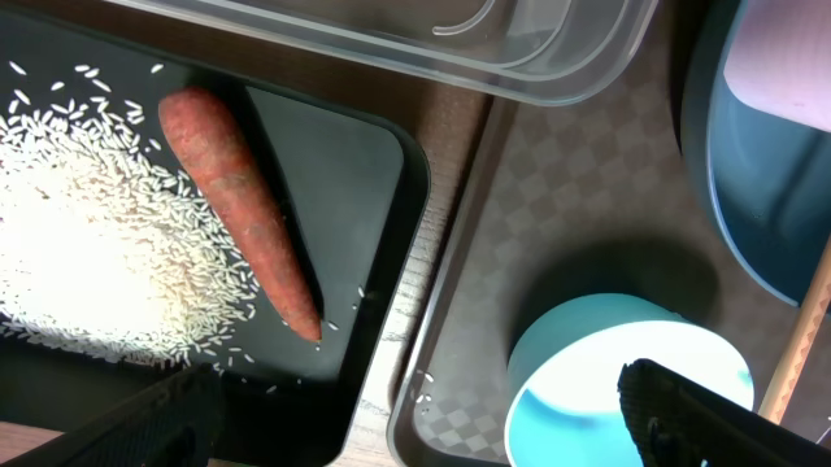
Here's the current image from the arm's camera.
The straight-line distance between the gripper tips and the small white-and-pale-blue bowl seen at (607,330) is 12 centimetres.
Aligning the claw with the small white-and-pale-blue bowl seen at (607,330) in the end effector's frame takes 8 centimetres to the right and 4 centimetres down.
